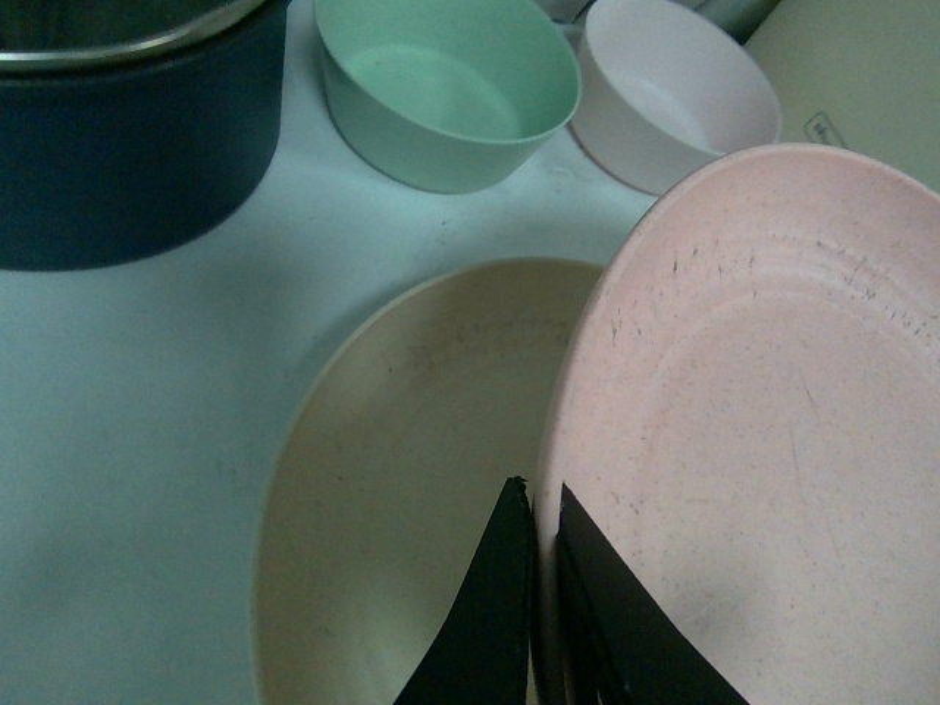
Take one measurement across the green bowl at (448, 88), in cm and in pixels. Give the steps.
Real span ≈ 11.4 cm
Edge pixels: (325, 97), (579, 97)
Span in the image = 579 − 325 = 254 px
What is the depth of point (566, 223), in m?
0.288
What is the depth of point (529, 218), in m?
0.281
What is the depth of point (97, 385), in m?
0.186
